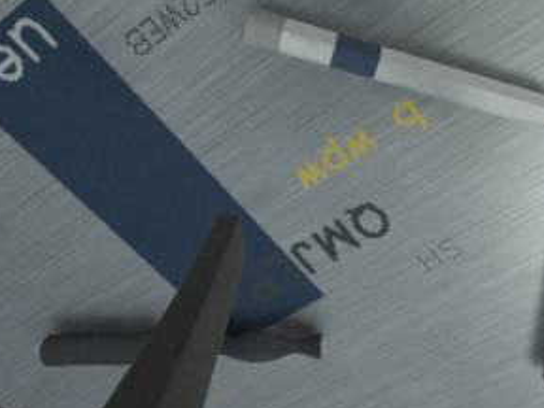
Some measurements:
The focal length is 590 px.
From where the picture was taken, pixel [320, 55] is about 16.1cm away.
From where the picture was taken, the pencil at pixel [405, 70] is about 15.9cm away.
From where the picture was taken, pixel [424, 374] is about 23.3cm away.
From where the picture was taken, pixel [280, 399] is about 24.9cm away.
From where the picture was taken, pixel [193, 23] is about 17.1cm away.
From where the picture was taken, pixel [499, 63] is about 16.4cm away.
